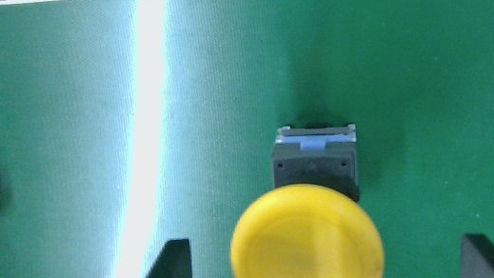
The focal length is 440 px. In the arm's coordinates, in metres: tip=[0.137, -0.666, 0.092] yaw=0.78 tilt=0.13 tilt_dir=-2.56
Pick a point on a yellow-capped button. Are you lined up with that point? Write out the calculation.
Yellow-capped button: pixel (308, 249)
Spot straight below the gripper: (322, 245)
Error right in the picture ≈ -0.004 m
Error up in the picture ≈ 0.004 m
Picture right, in the arm's axes = (cos(yaw), sin(yaw)) = (cos(0.78), sin(0.78)) = (0.711, 0.703)
Picture up, in the arm's axes = (-sin(yaw), cos(yaw)) = (-0.703, 0.711)
Move = error right * picture right + error up * picture up = -0.004 * (0.711, 0.703) + 0.004 * (-0.703, 0.711) = (-0.006, 0.000) m
New position = tip + move = (0.137, -0.666) + (-0.006, 0.000) = (0.131, -0.666) m
Length of the move = sqrt((-0.006)^2 + 0.000^2) = 0.006 m
Lined up (within 0.02 m)? 0.006 < 0.02, so yes
